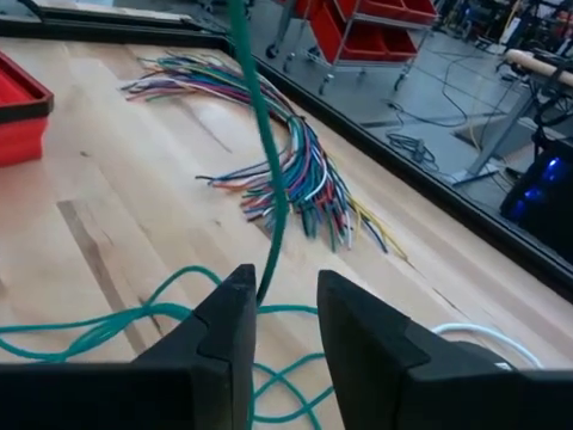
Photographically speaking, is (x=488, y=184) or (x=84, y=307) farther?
(x=488, y=184)

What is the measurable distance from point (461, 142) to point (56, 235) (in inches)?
131.11

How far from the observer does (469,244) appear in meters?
0.40

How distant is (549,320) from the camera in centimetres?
34.3

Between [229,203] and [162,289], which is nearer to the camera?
[162,289]

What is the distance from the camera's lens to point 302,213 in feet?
1.11

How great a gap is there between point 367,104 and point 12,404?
131.69 inches

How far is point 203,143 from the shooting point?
15.30 inches

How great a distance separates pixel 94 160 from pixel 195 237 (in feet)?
0.38

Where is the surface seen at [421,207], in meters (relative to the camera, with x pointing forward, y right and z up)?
(0.431, 0.145, 0.008)

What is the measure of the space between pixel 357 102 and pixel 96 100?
298.4 cm

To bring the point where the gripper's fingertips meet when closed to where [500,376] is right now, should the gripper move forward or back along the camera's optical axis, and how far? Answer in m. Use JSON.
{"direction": "back", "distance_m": 0.068}

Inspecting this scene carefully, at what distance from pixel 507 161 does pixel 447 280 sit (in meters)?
3.05

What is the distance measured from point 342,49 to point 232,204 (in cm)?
290.8

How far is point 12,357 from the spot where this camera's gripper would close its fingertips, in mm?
157

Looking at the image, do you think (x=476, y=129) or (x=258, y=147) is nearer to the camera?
(x=258, y=147)

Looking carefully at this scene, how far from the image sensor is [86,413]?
34 millimetres

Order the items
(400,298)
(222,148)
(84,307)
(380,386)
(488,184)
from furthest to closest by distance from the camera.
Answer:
1. (488,184)
2. (222,148)
3. (400,298)
4. (84,307)
5. (380,386)

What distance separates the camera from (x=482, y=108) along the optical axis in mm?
3826

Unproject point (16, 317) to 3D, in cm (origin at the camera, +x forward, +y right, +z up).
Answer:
(19.0, -14.3, -5.4)

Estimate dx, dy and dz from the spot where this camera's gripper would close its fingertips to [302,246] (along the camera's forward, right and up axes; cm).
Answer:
(20.3, 1.1, -0.6)

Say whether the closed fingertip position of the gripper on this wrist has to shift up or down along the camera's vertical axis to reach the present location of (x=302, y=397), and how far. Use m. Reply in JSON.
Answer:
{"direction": "down", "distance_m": 0.080}

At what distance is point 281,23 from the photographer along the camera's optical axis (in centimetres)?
326.4

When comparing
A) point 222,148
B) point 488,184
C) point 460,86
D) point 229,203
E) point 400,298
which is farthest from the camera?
point 460,86

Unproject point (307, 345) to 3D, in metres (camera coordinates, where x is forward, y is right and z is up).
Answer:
(0.239, 0.012, -0.081)

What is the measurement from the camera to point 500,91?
14.350ft

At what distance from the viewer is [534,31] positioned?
15.577 ft
